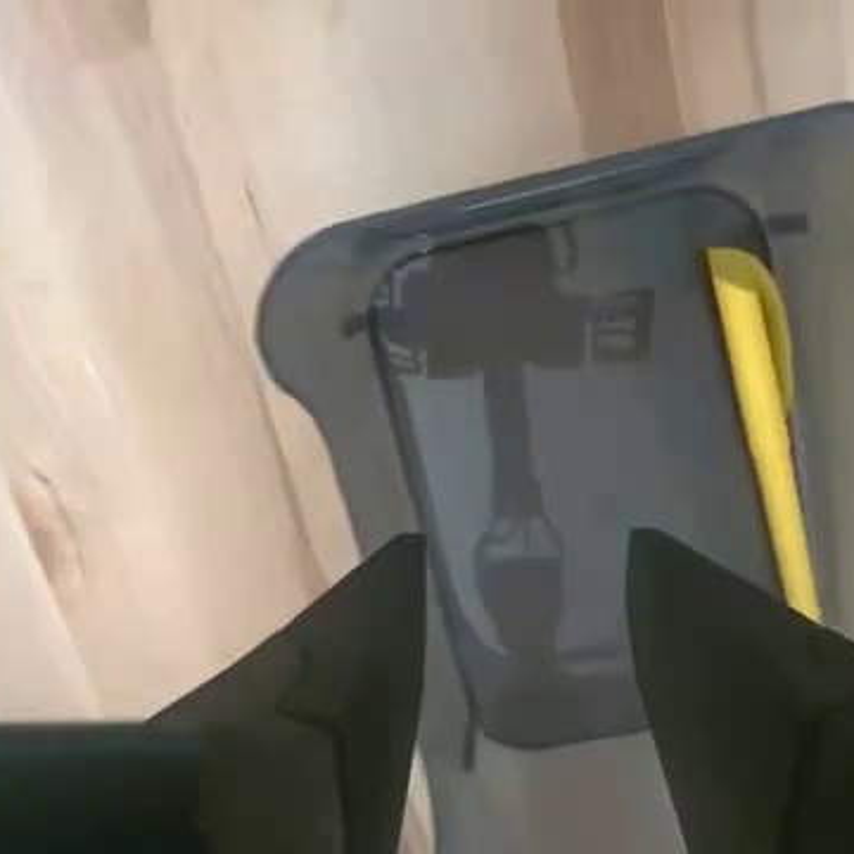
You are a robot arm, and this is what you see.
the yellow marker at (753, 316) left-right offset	Right: 7 centimeters
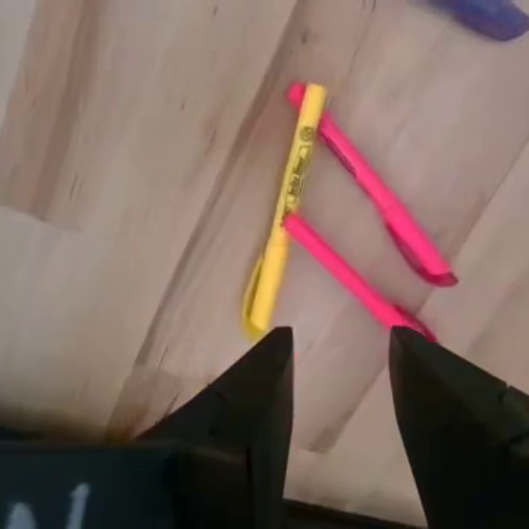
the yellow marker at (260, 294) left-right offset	Left: 3 centimeters
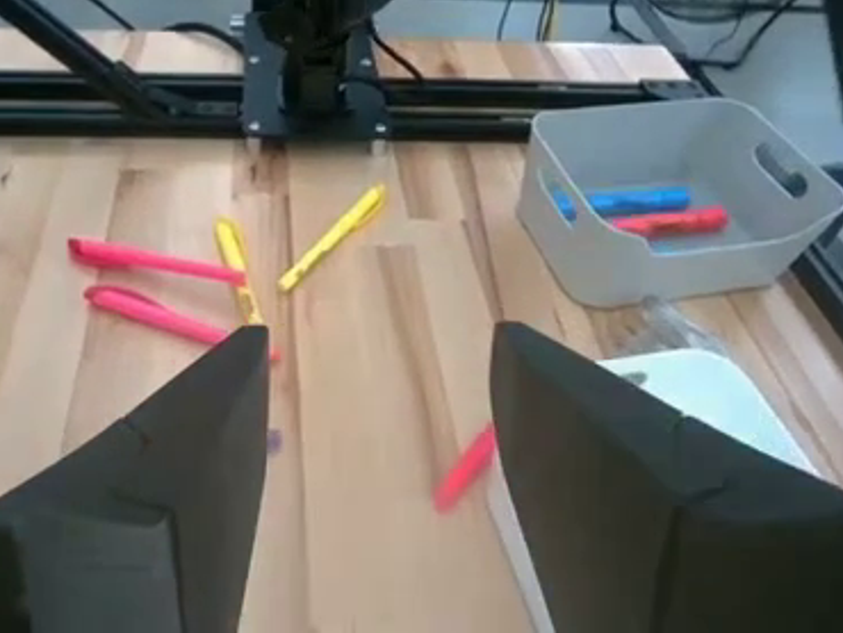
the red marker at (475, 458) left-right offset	Right: 8 centimeters
